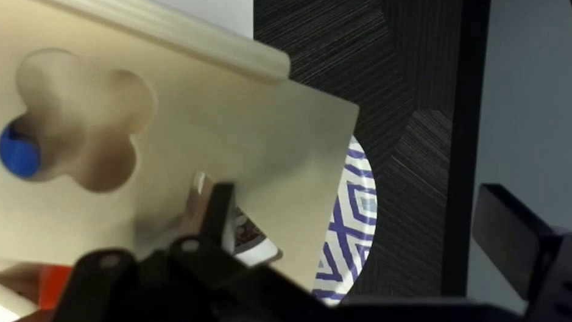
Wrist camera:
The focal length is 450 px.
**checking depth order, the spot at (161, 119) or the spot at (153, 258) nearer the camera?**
spot at (153, 258)

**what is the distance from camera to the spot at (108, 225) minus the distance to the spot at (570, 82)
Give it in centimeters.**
-112.7

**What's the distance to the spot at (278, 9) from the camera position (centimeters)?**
123.0

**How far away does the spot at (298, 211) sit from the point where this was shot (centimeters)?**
17.5

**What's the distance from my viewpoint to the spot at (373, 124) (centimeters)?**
143.3

